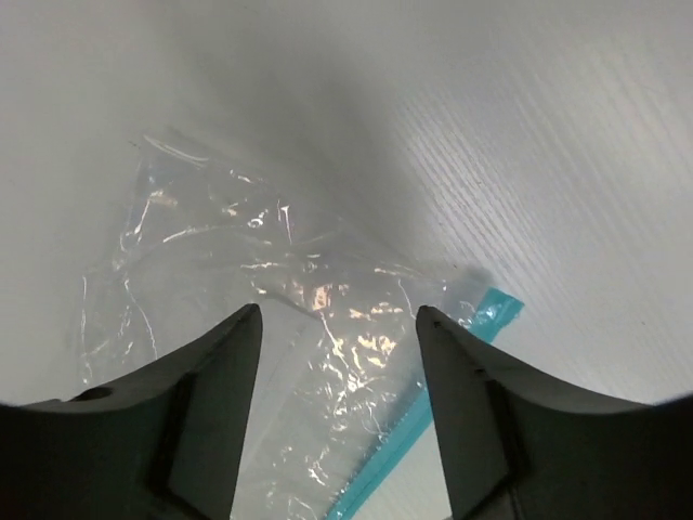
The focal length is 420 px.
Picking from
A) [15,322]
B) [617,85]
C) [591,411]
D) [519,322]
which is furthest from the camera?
[15,322]

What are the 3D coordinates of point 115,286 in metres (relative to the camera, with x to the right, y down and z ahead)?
(-0.121, 0.012, 0.218)

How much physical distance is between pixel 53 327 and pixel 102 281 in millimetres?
43

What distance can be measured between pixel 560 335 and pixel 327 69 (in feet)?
0.547

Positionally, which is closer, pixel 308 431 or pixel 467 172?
pixel 467 172

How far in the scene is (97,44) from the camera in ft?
0.610

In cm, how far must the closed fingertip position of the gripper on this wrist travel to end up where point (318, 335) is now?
7.1

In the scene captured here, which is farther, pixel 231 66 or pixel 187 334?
pixel 187 334

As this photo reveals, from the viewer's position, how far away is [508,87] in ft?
0.587

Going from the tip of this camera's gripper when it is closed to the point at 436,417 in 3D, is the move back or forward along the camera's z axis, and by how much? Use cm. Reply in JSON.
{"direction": "back", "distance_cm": 2.1}

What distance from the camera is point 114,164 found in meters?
0.200

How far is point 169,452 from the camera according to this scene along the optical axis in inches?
2.86

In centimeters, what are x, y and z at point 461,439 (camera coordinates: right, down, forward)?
(2.8, 4.2, 10.2)

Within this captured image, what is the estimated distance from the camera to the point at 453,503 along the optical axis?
0.109m

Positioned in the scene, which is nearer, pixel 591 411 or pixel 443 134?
pixel 591 411

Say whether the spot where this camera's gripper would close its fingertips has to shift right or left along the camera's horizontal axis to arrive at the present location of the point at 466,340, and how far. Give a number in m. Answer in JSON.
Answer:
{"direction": "right", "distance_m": 0.032}

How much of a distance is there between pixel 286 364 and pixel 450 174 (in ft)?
0.415

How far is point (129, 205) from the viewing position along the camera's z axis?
20.5 cm

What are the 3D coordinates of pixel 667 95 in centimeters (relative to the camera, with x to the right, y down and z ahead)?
(13.4, -7.0, 17.5)

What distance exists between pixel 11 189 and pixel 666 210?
1.021 feet

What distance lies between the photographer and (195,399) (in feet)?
0.277

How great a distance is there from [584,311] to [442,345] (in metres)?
0.119

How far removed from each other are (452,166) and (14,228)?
0.720 ft

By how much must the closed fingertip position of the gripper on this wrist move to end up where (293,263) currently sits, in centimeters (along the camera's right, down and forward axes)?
(-2.5, -1.9, 5.8)

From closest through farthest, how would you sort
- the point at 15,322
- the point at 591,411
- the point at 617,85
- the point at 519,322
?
the point at 591,411
the point at 617,85
the point at 519,322
the point at 15,322

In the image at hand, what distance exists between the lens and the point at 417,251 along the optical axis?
0.660 feet

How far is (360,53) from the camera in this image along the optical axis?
0.180 meters
